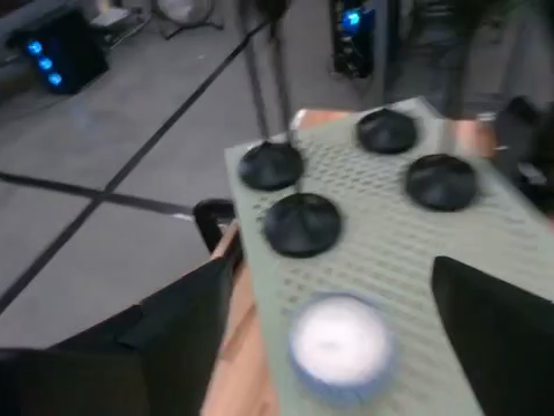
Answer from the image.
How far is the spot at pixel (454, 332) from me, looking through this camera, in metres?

Somewhere near 0.091 m.

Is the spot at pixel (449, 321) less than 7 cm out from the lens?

No.

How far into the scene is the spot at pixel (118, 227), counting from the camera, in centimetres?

I'd say 185.8 cm.

